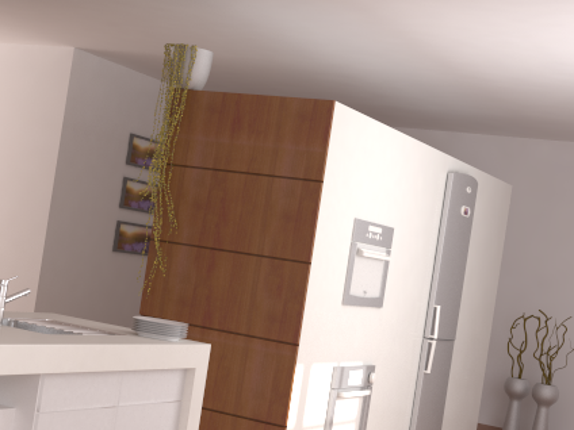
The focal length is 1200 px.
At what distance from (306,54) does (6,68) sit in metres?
2.51

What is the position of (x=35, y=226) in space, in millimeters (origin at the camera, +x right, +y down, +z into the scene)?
(-1819, 83, 8582)

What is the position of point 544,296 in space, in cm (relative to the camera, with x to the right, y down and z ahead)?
(207, 67, 1014)

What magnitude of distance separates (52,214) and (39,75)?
104cm

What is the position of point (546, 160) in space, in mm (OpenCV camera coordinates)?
(2104, -450, 10237)

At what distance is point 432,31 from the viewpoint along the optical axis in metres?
6.46

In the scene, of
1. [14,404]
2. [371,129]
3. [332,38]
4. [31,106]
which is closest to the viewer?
[14,404]

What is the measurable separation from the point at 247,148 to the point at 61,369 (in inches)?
88.8

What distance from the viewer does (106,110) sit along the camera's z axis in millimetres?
9080

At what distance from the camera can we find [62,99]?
8589 mm

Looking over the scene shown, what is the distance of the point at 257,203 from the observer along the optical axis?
601 centimetres

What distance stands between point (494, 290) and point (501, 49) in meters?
2.90

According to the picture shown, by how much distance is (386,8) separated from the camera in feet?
19.8

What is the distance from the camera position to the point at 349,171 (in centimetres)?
620

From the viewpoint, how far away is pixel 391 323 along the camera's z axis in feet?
23.3

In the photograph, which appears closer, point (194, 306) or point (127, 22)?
point (194, 306)

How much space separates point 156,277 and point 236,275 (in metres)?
0.46

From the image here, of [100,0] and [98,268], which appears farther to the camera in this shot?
[98,268]

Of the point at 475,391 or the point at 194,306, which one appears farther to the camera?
the point at 475,391

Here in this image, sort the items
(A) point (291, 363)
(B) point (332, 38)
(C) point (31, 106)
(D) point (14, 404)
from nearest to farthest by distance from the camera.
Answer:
(D) point (14, 404) → (A) point (291, 363) → (B) point (332, 38) → (C) point (31, 106)

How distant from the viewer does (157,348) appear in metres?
4.66

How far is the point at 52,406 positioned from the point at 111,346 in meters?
0.35

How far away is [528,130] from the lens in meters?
9.83
